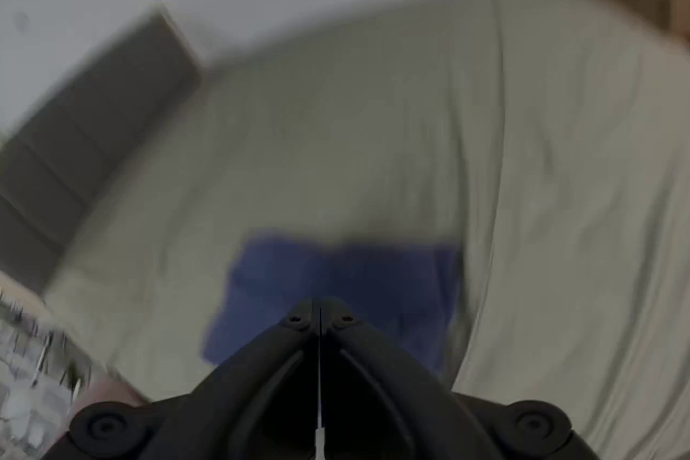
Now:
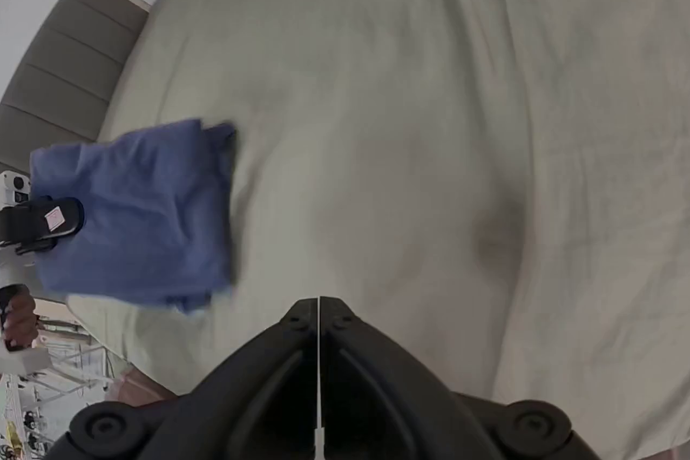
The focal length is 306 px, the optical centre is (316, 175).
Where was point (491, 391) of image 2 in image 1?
hidden
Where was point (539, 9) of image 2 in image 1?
[519, 203]
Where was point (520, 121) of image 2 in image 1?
[484, 276]
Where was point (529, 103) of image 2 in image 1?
[492, 266]
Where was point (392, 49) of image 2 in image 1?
[415, 208]
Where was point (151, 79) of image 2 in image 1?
[199, 142]
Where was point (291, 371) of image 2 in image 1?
on the gripper
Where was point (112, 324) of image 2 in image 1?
[103, 333]
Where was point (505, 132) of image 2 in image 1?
[473, 282]
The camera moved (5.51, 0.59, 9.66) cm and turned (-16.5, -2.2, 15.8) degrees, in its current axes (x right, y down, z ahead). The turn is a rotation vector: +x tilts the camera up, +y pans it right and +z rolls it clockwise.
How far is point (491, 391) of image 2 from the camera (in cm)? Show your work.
Same point in image 1: hidden, so can't triangulate
Depth by eye: about 11.2 cm
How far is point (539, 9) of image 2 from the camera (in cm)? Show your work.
Same point in image 1: (519, 203)
Lens distortion: too large to triangulate
Depth by eye: about 14.6 cm
